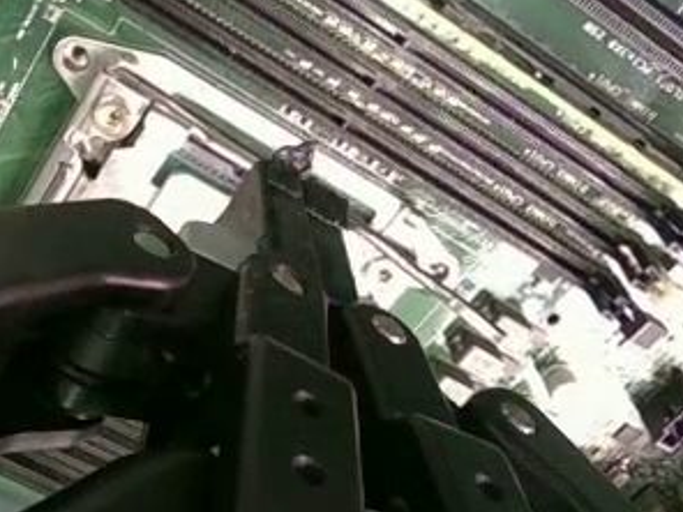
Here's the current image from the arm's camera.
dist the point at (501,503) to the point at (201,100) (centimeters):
11.7
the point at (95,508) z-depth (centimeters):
7.8
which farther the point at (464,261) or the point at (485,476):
point at (464,261)
